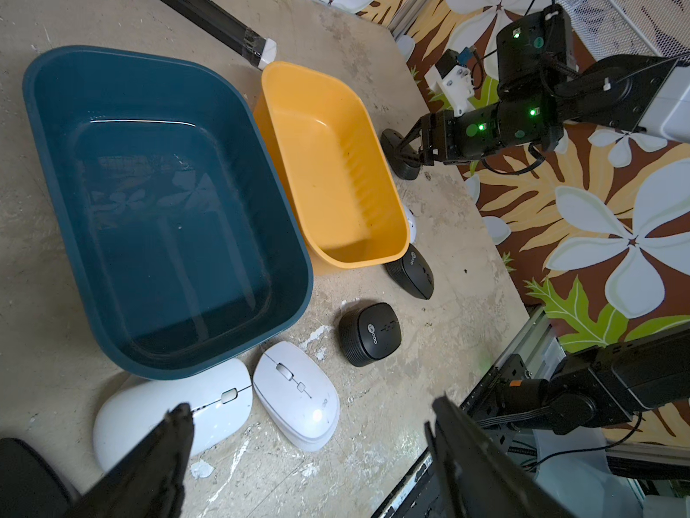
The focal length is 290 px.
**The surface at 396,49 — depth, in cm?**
Its depth is about 70.9 centimetres.

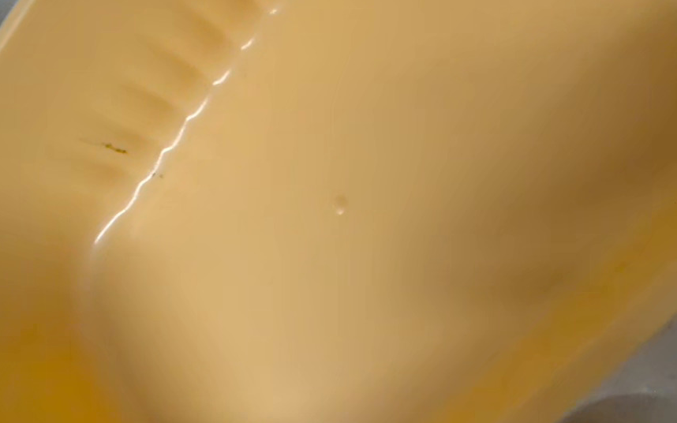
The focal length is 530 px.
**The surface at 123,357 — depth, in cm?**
Its depth is about 20.0 centimetres.

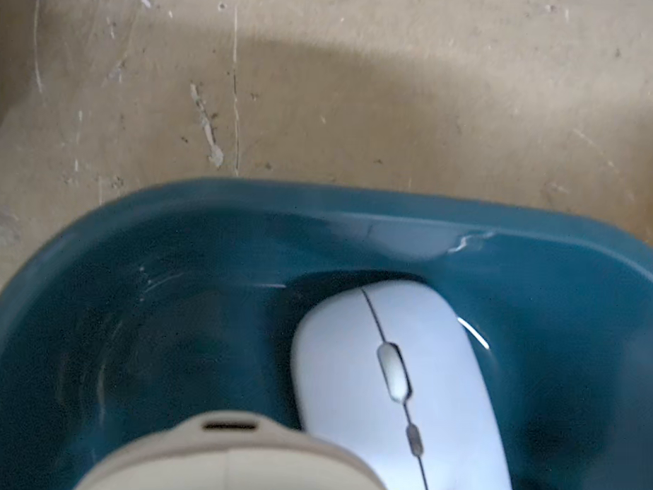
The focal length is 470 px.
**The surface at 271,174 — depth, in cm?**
Its depth is about 15.8 centimetres.

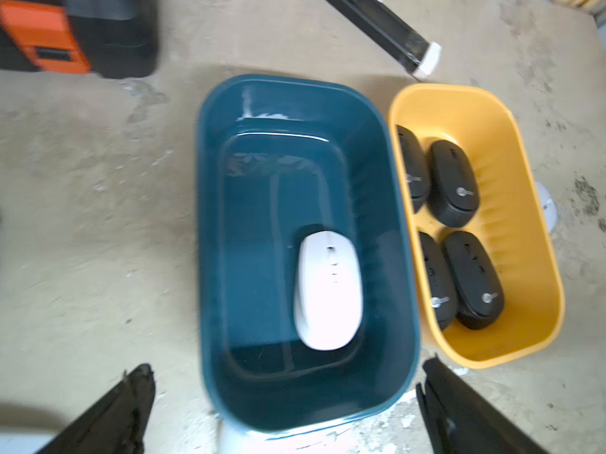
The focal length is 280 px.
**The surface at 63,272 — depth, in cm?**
Its depth is about 20.8 centimetres.

